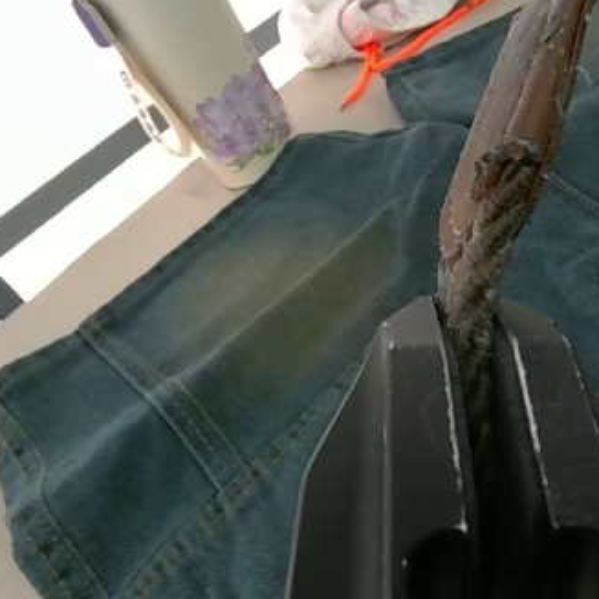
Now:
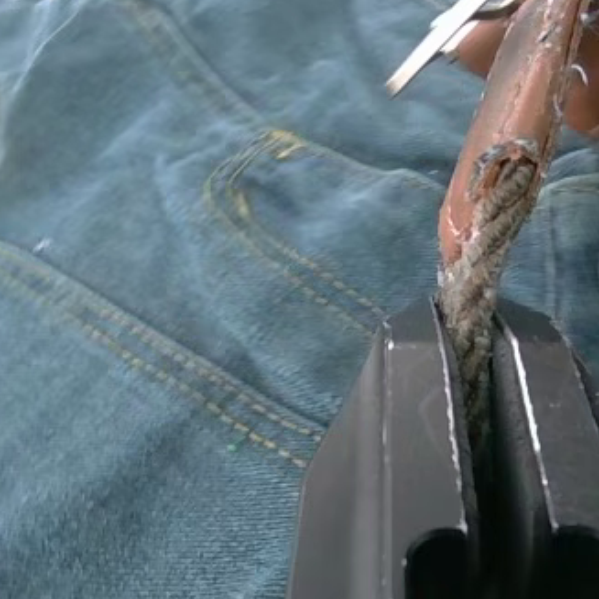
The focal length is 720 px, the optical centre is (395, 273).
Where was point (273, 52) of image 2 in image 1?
out of view
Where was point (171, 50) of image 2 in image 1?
hidden
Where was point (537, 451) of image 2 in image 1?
on the gripper
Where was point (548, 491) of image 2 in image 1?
on the gripper
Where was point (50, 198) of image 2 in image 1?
hidden
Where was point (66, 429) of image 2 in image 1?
hidden
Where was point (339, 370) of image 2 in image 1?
out of view
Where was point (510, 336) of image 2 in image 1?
on the gripper
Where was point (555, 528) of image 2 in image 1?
on the gripper
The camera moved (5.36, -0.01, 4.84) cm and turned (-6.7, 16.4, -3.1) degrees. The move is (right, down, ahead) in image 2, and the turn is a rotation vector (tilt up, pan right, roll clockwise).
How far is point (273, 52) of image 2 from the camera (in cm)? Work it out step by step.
Match in image 1: out of view, so can't triangulate
Depth ≈ 25.6 cm
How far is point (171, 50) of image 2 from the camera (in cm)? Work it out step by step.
Match in image 1: hidden, so can't triangulate
Depth ≈ 26.5 cm
